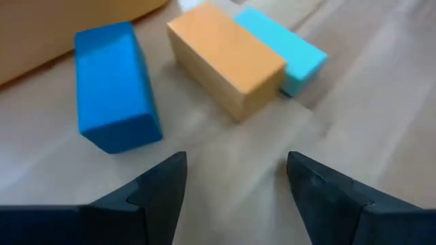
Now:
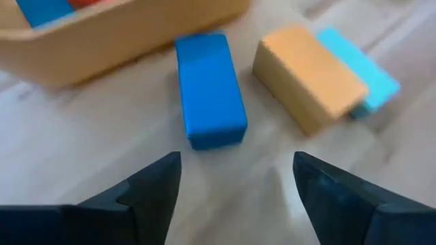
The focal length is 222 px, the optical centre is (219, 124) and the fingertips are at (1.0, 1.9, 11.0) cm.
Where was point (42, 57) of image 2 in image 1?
out of view
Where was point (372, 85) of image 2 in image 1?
[293, 58]
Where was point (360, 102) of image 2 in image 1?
[286, 77]
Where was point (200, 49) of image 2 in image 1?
[100, 40]
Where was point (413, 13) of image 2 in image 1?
out of view
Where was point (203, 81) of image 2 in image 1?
[101, 73]
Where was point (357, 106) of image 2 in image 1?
[285, 82]
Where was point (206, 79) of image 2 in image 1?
[104, 71]
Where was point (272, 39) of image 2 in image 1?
[178, 23]
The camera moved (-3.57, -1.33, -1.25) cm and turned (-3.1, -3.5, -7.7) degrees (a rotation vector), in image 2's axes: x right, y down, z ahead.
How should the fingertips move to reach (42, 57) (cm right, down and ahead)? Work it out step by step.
Same point in image 1: out of view, so can't triangulate
Depth by eye ≈ 11.1 cm
Right of the camera ≈ -9.0 cm
Down from the camera ≈ -3.4 cm
From the fingertips = (right, down, depth) - fingertips = (-9.0, -3.4, 11.1) - (1.0, 1.9, 11.0) = (-10.0, -5.3, 0.1) cm
Between the fingers? no
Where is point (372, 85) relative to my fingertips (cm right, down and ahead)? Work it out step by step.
Same point in image 1: (293, 58)
Lens distortion: small
Without the rotation = (293, 58) rotated by (3.1, 3.5, 7.7) degrees = (319, 55)
Shift in x = 319 - 372 = -53 px
Pixels from centre = 319 - 219 = 100 px
Depth = (focal length · move right - pixels from centre · move ahead) / shift = (222 · (-3.57) - 100 · (-1.25)) / (-53) = (-792.54 - (-125)) / (-53) = -667.54 / (-53) = 12.6 cm
Right of the camera = (x - centre x) · depth / focal length = (372 - 219) · 12.6 / 222 = 8.7 cm
Down from the camera = (y - centre y) · depth / focal length = (85 - 124) · 12.6 / 222 = -2.2 cm
From the fingertips = (right, down, depth) - fingertips = (8.7, -2.2, 12.6) - (1.0, 1.9, 11.0) = (7.7, -4.1, 1.6) cm
Between the fingers? no
